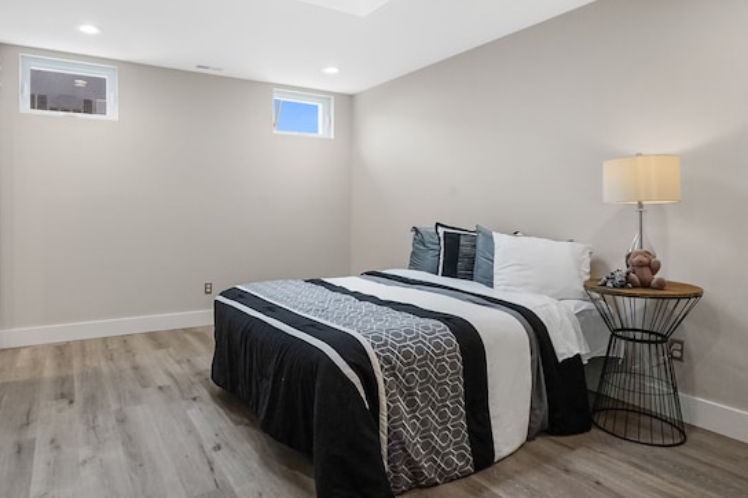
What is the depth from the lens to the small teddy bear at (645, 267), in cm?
252.3
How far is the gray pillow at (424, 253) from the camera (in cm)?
384.2
